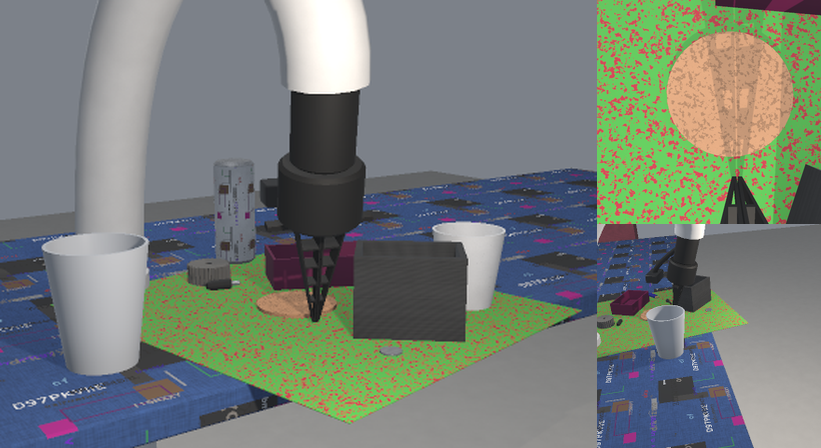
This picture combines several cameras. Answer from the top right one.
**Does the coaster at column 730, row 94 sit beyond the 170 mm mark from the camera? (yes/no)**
no

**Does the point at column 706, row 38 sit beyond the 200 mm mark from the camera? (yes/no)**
no

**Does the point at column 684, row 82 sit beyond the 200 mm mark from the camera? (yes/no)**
no

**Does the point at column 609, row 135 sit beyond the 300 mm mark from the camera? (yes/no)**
no

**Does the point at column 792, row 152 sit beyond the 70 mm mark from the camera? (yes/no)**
yes

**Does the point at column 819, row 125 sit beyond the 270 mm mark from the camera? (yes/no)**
no

